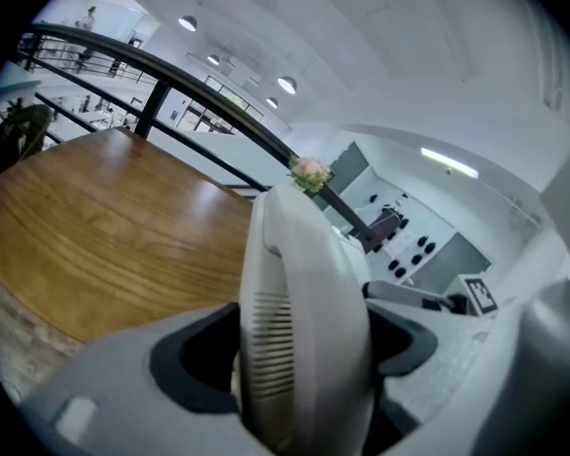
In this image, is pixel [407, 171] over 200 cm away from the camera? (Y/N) Y
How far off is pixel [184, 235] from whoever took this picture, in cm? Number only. 31.1
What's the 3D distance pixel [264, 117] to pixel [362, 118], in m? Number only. 4.546
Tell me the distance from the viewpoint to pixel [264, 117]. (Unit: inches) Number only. 201.2
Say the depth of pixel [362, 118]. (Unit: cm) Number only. 203.1
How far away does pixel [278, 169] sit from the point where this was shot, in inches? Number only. 93.1
